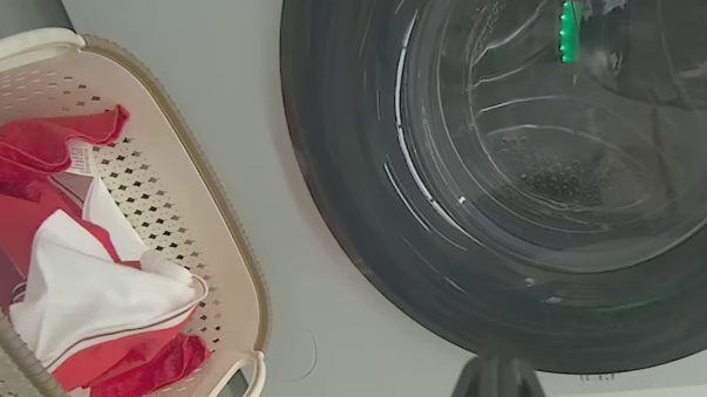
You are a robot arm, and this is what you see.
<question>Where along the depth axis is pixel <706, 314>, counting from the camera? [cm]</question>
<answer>36.3 centimeters.</answer>
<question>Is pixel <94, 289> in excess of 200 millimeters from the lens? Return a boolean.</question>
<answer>True</answer>
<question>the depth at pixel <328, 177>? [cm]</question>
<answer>45.8 centimeters.</answer>
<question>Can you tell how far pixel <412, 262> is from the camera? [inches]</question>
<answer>18.0 inches.</answer>
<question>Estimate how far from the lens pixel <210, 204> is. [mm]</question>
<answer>498 millimeters.</answer>
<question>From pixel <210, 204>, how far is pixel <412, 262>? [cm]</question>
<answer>16.8 centimeters.</answer>
